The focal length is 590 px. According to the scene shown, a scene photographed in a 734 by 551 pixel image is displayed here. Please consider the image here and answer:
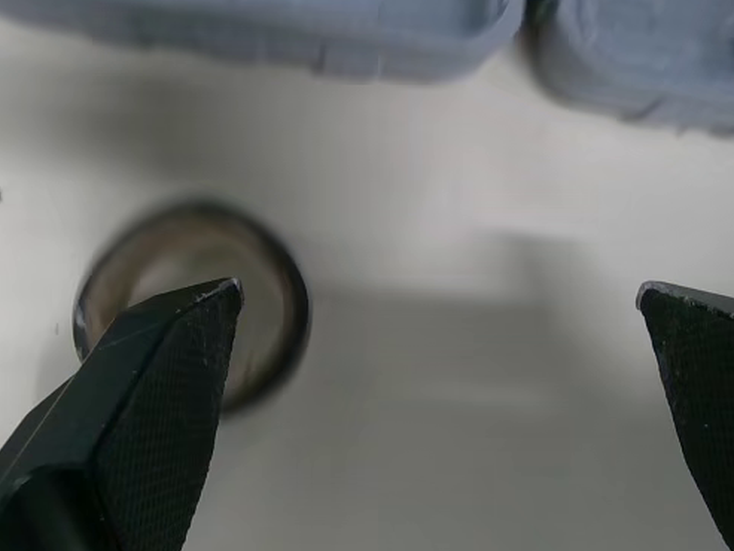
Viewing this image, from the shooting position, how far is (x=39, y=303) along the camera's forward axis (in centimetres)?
11.1

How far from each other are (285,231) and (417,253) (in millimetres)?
28

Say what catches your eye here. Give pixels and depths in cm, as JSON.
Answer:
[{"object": "tape roll", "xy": [277, 319], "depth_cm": 11.5}]

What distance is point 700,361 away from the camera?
0.276ft

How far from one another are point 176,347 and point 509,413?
0.071 meters

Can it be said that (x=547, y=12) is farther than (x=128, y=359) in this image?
Yes

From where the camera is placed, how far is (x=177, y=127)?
0.121 meters

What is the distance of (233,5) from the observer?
0.112 m

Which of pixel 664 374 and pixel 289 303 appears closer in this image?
pixel 664 374

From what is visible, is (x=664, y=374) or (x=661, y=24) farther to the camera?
(x=661, y=24)

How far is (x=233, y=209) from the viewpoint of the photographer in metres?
0.119

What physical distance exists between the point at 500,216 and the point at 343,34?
0.051 metres

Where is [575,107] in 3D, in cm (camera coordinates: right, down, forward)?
(5.0, -4.0, 13.6)

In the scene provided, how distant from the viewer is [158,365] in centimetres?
7.0

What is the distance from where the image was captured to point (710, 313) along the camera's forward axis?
0.082 metres

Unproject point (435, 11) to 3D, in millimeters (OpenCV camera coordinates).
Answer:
(16, -61, 131)

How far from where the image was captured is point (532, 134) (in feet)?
0.440

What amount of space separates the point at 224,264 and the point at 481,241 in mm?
55
